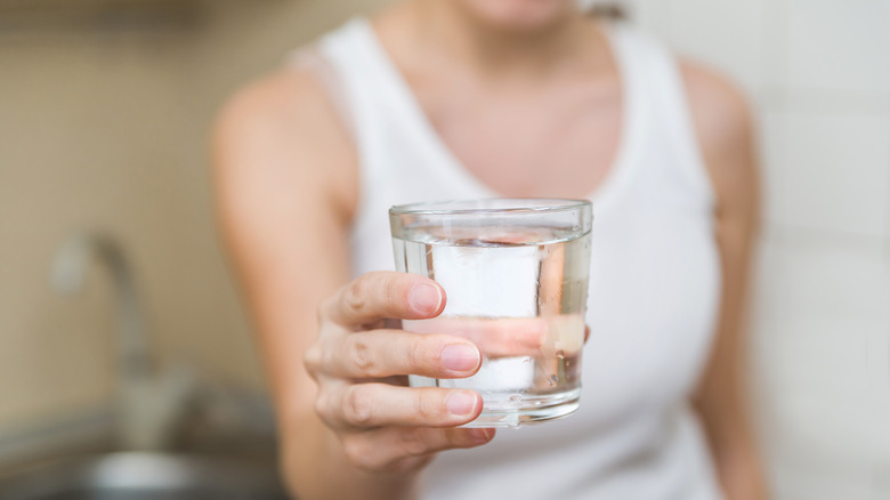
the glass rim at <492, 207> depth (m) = 0.611
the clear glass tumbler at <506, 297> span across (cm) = 7.9
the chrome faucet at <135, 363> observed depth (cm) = 138.3
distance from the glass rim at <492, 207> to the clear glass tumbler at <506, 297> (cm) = 6.7
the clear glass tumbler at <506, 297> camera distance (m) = 0.555
